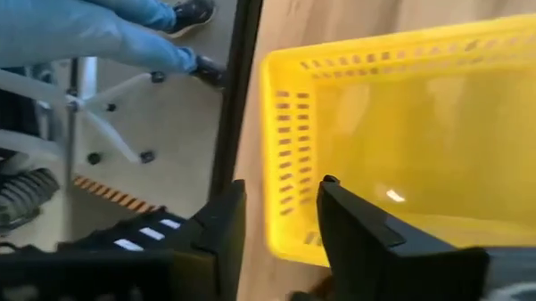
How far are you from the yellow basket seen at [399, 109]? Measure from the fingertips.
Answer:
Around 4.6 in to the yellow basket seen at [399, 109].
